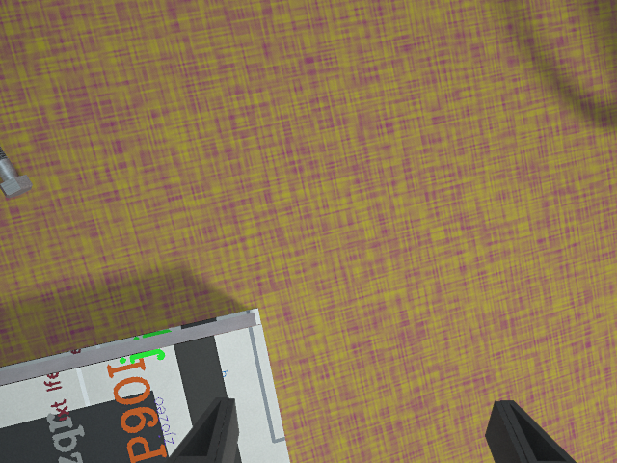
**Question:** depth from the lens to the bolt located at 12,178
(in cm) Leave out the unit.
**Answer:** 16.2

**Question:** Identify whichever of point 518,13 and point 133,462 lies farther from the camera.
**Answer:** point 518,13

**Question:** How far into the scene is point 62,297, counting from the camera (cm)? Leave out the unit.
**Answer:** 17.7

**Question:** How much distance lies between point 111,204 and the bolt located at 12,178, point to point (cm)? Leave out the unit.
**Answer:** 3.5

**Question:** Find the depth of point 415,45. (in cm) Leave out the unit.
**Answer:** 19.4

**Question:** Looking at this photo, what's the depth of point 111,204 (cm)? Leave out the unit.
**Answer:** 17.7

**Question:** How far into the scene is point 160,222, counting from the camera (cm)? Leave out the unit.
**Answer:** 18.2

